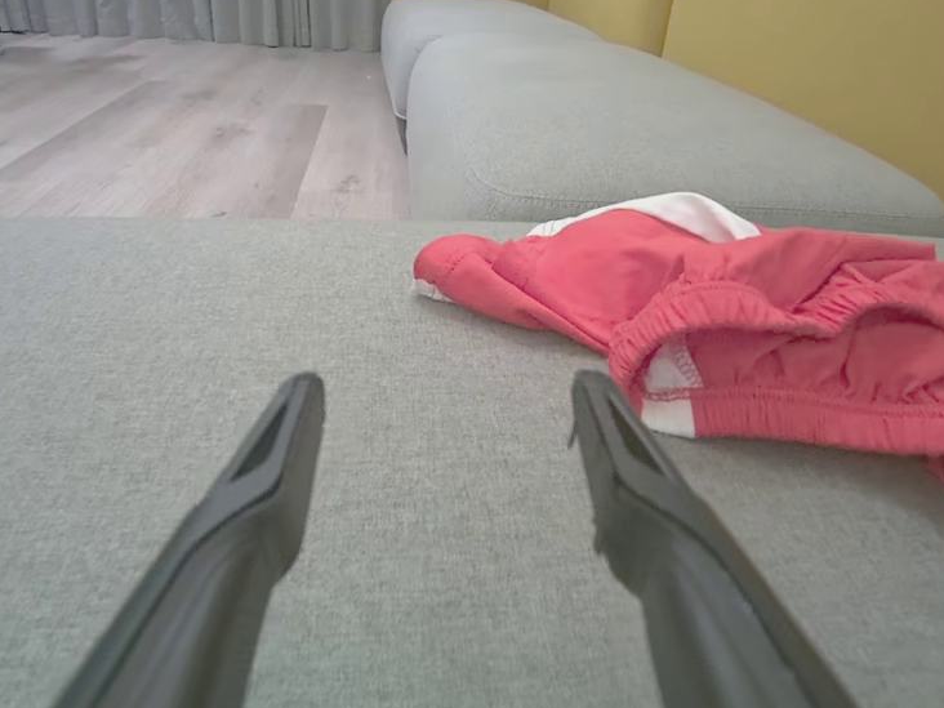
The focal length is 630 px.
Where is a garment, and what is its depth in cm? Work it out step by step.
Location: (819, 337)
Edge pixels: (736, 435), (792, 230)
Apparent span = sqrt((792 - 736)**2 + (435 - 230)**2) = 213 px
Real span ~ 7.8 cm
Depth = focal length * real span / apparent span = 630 * 7.8 / 213 = 23.1 cm
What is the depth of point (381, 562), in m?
0.182
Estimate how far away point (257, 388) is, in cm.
24.3
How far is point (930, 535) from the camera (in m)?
0.201
